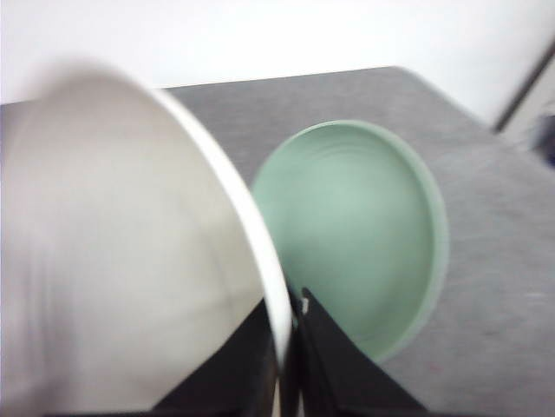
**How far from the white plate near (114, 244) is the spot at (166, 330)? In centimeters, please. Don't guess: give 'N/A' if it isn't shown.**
4.6 cm.

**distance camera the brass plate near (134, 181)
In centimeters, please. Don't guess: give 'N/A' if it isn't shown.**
N/A

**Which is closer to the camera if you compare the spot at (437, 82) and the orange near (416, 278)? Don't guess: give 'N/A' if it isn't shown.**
N/A

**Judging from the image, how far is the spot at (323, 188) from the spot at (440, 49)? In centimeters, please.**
72.9 cm.

